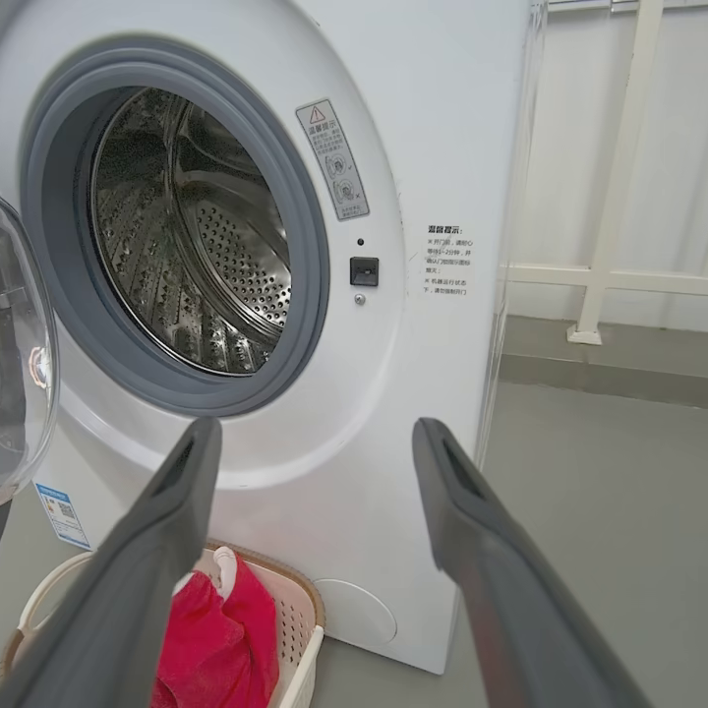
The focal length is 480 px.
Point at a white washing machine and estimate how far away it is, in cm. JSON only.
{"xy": [356, 91], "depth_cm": 30.3}
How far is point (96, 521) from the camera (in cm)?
67.3
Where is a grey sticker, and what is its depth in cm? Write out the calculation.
Position in the image: (317, 116)
Endpoints: (312, 103), (357, 217)
Size in the image = sqrt((357 - 312)**2 + (217 - 103)**2) = 123 px
Actual size ~ 8.1 cm
Depth = focal length * actual size / size in the image = 480 * 8.1 / 123 = 31.6 cm
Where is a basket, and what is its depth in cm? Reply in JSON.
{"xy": [299, 606], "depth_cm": 50.9}
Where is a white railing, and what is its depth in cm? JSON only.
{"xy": [601, 278], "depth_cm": 109.1}
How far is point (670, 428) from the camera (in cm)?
95.0
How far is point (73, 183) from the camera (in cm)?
48.6
